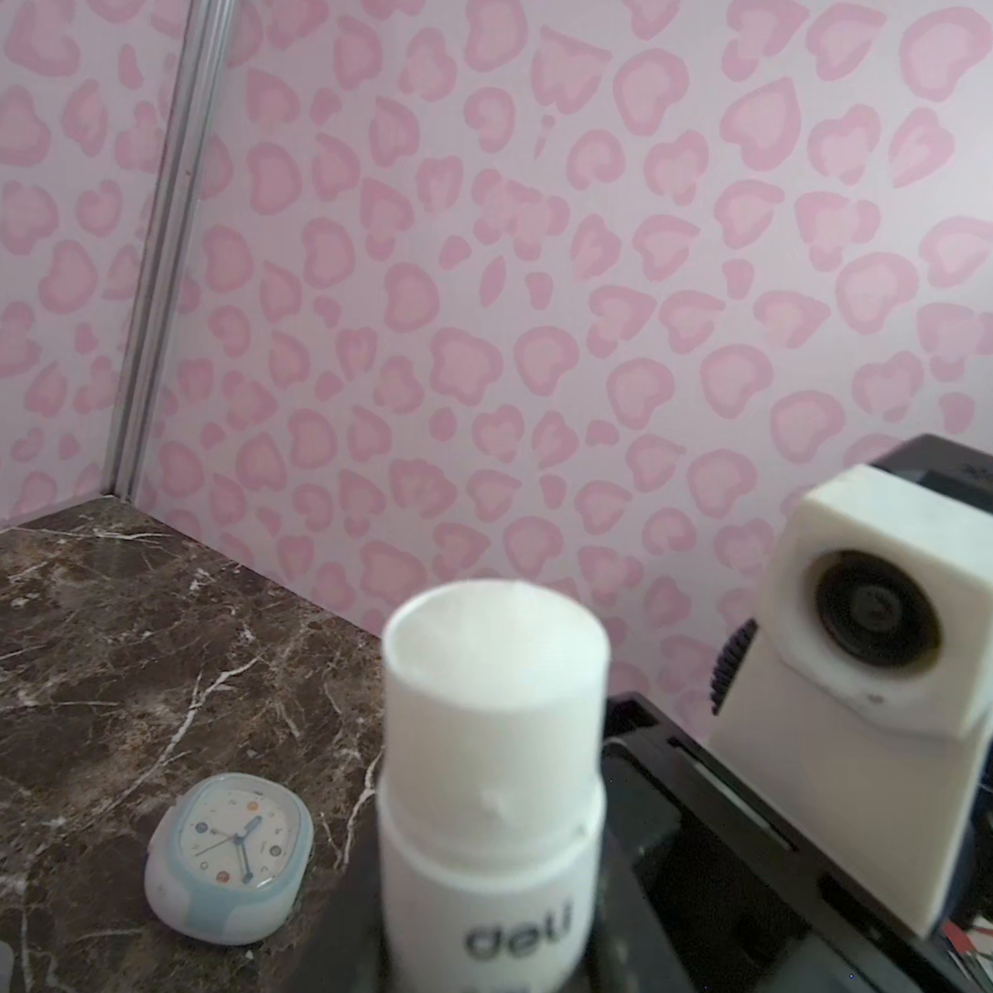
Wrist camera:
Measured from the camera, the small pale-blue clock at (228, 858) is 40.4 centimetres away.
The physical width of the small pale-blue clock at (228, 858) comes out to 9.9 centimetres.
